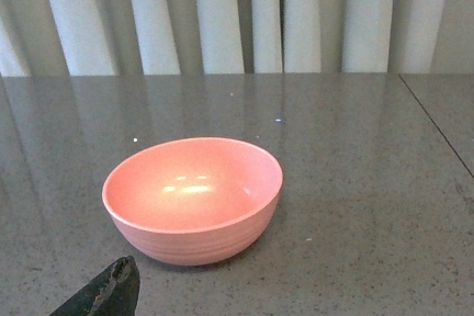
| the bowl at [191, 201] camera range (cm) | 38.9 |
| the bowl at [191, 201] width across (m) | 0.121 |
